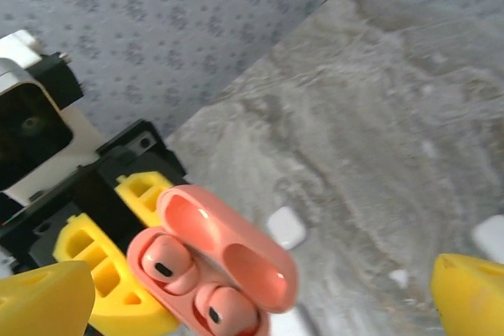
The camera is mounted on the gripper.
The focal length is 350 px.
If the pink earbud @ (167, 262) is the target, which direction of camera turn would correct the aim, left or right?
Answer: Left
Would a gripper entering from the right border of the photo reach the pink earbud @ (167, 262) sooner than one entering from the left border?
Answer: No
